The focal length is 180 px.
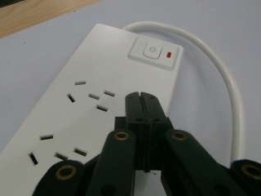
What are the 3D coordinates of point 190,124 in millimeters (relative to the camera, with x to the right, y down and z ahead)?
(48, 22, 146)

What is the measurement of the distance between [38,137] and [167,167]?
0.258 ft

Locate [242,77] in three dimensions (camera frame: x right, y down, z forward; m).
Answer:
(0.109, -0.020, 0.177)

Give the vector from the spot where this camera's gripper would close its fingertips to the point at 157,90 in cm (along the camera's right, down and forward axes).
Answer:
(1.5, -1.3, 1.6)

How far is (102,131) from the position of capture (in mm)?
110

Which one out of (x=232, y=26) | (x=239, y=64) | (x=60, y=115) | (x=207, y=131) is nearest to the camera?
(x=60, y=115)

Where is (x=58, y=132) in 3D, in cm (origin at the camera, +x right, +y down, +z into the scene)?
(-4.5, 2.2, 10.8)

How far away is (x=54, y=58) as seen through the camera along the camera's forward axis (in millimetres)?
172

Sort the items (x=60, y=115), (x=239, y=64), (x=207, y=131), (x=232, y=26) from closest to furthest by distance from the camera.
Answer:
(x=60, y=115) < (x=207, y=131) < (x=239, y=64) < (x=232, y=26)

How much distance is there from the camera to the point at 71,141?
0.345 ft

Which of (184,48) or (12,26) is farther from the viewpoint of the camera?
(12,26)

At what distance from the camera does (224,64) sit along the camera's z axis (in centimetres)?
14.2

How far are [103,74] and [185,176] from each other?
9.7 centimetres

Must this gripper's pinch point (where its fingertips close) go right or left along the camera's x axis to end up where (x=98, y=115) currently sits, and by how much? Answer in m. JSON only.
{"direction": "left", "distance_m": 0.025}

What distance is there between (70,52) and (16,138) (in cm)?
10.3

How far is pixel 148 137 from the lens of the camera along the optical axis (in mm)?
78

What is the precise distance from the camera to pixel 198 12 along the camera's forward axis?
230mm

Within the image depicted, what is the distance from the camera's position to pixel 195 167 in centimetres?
5.7

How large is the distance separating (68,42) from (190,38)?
12.6 centimetres

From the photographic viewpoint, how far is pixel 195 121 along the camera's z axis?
147 millimetres

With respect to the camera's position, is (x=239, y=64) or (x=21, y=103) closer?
(x=21, y=103)

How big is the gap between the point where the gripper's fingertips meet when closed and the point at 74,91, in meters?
0.047

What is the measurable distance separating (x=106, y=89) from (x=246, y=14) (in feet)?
0.724

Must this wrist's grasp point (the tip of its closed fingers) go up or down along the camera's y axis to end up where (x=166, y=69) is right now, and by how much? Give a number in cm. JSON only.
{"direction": "up", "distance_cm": 3.0}

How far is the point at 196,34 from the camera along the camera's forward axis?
8.11 inches

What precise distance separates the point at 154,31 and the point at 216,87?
0.300ft

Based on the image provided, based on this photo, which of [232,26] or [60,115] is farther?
[232,26]
